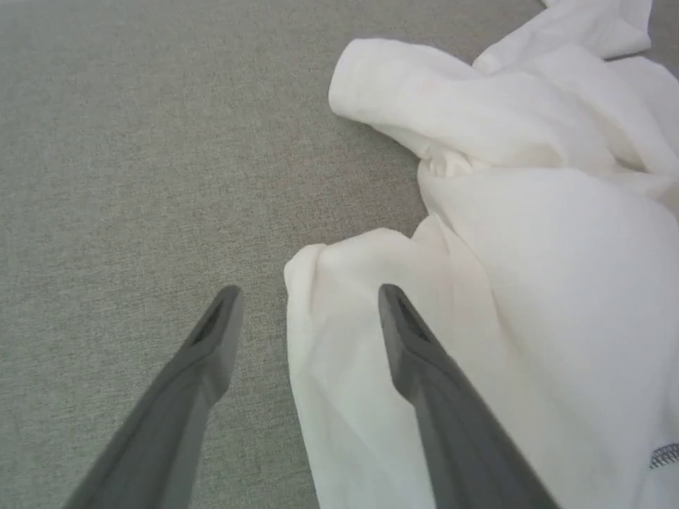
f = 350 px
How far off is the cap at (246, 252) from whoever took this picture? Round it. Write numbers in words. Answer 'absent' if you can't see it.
absent
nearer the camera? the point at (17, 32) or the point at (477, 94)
the point at (477, 94)
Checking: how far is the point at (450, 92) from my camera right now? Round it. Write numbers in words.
fourteen centimetres
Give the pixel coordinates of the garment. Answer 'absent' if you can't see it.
(553, 283)
